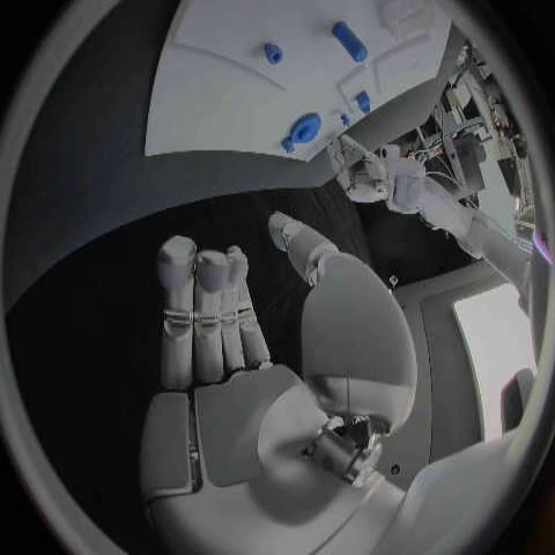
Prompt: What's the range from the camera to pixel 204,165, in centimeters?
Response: approximately 21.6cm

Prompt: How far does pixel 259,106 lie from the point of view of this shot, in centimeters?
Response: approximately 15.5cm

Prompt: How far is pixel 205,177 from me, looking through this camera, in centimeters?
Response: approximately 24.7cm

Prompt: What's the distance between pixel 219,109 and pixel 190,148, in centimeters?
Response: approximately 6.0cm

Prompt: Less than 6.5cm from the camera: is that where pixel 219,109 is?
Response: nope

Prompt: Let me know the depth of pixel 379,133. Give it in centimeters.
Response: approximately 36.9cm

